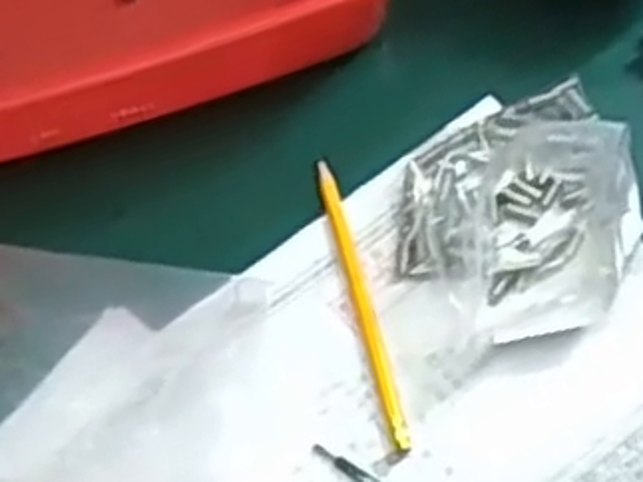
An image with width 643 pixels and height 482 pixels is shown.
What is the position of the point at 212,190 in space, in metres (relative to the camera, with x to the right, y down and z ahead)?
(-0.058, -0.027, 0.669)

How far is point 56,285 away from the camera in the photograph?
57.4cm

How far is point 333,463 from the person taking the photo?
540 millimetres

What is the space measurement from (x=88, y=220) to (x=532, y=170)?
232 millimetres

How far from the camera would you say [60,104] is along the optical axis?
1.966ft

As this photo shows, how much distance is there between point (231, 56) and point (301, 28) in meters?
0.036

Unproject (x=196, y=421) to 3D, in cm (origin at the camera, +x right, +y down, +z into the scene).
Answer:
(-5.5, 7.9, 54.7)

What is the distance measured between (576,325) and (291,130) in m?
0.198

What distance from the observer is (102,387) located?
0.553 meters

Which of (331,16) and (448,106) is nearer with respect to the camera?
(331,16)

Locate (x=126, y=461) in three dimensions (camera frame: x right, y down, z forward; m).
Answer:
(-0.084, 0.095, 0.538)

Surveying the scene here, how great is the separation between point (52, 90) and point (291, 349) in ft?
0.556

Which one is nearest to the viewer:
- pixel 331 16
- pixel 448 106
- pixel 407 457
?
pixel 407 457

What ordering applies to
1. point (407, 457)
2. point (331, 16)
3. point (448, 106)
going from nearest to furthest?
point (407, 457) → point (331, 16) → point (448, 106)

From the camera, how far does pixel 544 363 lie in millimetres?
555

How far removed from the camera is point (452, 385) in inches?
21.73

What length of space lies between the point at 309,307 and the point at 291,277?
19 mm

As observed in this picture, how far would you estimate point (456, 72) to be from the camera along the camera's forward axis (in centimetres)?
65.9

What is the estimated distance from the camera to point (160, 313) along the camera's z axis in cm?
56.9

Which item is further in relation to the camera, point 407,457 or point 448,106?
point 448,106

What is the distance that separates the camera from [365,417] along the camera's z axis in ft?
1.798
